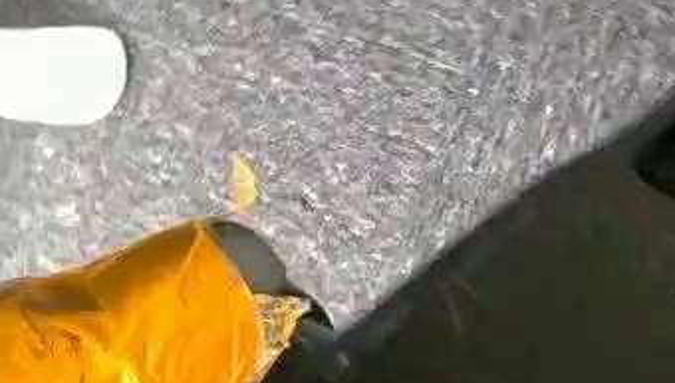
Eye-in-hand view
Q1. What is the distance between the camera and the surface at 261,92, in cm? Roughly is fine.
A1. 66cm

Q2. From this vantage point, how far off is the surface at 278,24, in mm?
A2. 651mm

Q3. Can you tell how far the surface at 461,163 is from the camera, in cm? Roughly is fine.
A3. 58cm

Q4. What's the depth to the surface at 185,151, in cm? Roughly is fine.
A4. 71cm

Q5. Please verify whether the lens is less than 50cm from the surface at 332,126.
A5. no

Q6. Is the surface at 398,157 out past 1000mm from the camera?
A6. no

